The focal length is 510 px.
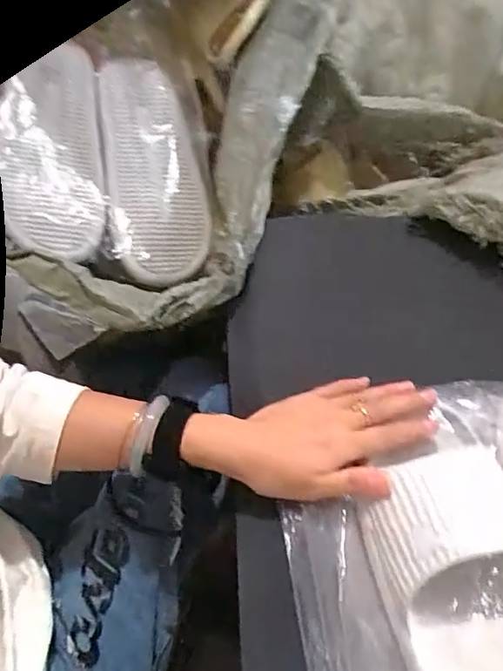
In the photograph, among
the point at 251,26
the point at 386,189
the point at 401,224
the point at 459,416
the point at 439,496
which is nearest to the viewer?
the point at 439,496

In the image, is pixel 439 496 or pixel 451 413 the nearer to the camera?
pixel 439 496

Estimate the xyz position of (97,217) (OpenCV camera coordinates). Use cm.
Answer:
(-16.4, -12.5, 54.6)

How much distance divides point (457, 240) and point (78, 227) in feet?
1.264

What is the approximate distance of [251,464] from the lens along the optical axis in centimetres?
37.1

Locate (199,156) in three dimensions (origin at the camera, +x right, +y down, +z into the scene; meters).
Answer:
(-0.066, -0.227, 0.654)

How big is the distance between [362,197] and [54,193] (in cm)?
34.3

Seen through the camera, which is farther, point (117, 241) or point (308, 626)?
point (117, 241)

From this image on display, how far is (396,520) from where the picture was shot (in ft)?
1.149

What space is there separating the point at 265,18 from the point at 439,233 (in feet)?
1.164

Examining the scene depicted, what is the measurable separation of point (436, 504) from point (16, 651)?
0.329m

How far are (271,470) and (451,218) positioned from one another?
310mm

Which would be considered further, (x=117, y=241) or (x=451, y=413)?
(x=117, y=241)

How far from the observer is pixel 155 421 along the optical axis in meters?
0.401

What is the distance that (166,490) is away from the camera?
1.504 feet

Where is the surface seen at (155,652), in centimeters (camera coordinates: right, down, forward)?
(-8.3, 27.3, 44.4)

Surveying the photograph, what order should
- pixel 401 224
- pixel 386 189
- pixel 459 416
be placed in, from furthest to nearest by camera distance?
1. pixel 386 189
2. pixel 401 224
3. pixel 459 416

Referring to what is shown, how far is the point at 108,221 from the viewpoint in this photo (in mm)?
546

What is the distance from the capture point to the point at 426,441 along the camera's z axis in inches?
15.09

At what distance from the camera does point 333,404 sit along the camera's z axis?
16.04 inches

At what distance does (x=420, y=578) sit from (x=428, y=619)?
4.4 centimetres

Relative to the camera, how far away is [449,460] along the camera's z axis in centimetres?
37.0

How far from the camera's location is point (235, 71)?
2.182 feet
